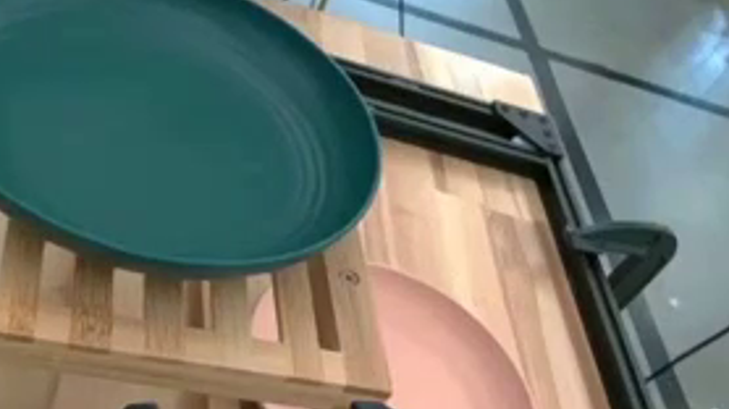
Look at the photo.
1. Is the point at (326,221) nearer to the point the photo was taken from than the point at (672,289)? Return JSON.
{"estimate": true}
2. Between the point at (371,352) and the point at (452,321), how much farther out is the latter in cm? A rough figure will do. Return JSON.
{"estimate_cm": 27}
3. Depth to the point at (363,334), please. (Unit: cm) A rough figure will do. Return JSON.
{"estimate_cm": 35}
4. i need the depth for the point at (441,321)
(Unit: cm) A rough figure will do. Return JSON.
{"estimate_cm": 61}
